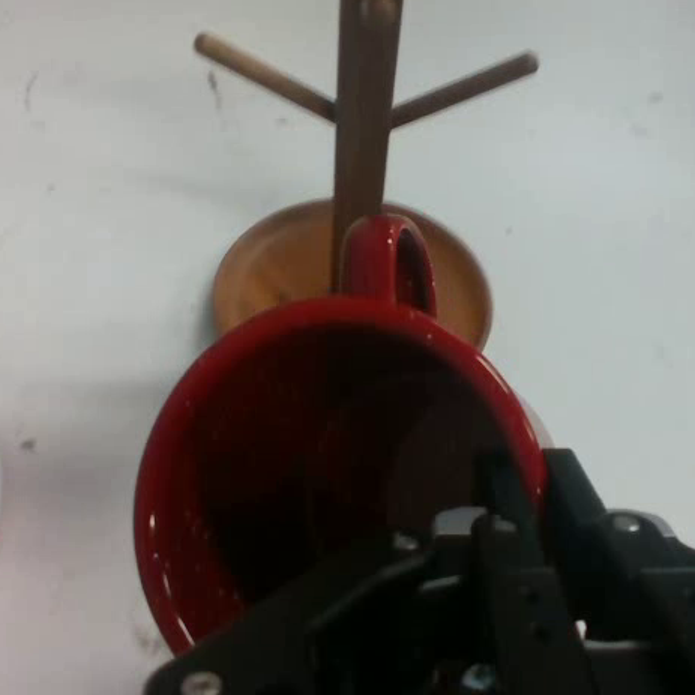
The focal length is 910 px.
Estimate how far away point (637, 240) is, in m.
0.547
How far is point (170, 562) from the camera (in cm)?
19.5
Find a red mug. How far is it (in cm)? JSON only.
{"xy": [270, 455], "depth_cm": 23.2}
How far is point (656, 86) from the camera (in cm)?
64.3
